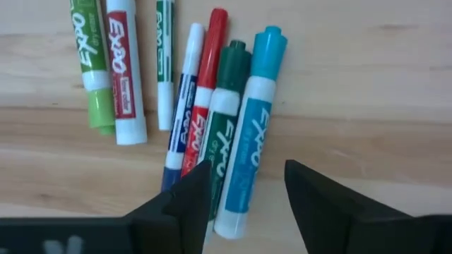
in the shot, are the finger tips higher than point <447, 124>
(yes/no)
No.
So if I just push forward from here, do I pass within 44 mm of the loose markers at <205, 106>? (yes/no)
Yes.
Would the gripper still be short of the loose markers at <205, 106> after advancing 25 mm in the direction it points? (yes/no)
Yes.
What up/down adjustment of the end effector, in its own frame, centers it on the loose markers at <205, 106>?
20 mm up.
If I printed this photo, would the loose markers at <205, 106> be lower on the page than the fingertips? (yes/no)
No.
